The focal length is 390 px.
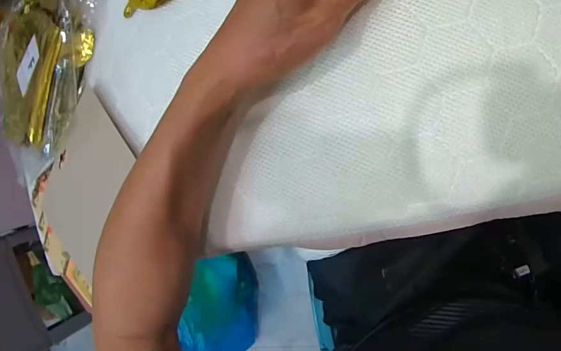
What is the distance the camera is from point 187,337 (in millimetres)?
840

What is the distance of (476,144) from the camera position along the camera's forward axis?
0.24 meters

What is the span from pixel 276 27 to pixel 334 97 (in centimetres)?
8.1

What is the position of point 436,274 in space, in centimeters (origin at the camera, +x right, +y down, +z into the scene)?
(17.6, 11.7, 41.9)

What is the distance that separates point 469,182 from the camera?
249 millimetres

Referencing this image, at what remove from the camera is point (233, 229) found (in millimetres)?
335

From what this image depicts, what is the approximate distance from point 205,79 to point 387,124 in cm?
12.9

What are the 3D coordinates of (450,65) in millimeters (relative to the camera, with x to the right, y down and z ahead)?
(114, -76, 243)

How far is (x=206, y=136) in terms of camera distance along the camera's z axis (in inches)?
10.06

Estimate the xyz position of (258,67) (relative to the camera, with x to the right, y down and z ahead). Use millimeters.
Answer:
(-15, -63, 230)

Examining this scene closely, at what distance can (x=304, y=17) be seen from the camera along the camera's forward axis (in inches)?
8.62

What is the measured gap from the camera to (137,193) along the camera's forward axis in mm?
255

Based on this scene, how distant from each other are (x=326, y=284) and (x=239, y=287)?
552 mm

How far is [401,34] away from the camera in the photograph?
0.25 meters

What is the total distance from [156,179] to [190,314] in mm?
705

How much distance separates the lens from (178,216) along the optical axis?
0.883ft
